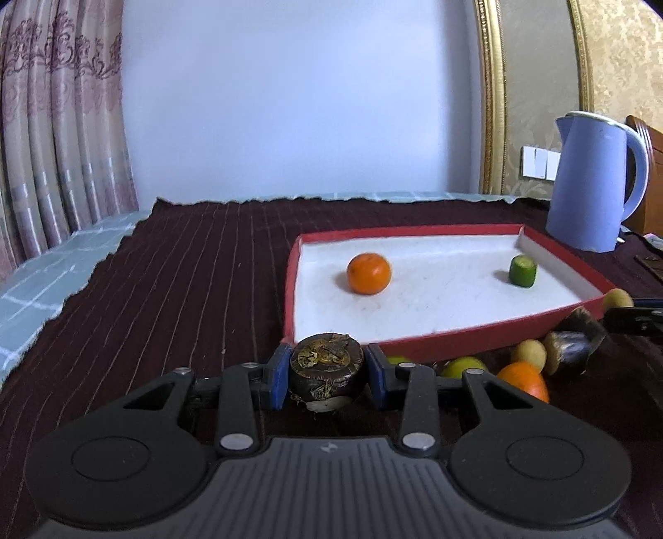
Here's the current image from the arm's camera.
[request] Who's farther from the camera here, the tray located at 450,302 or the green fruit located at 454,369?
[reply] tray
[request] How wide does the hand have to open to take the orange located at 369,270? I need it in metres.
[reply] 0.043
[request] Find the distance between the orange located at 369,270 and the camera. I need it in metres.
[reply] 0.287
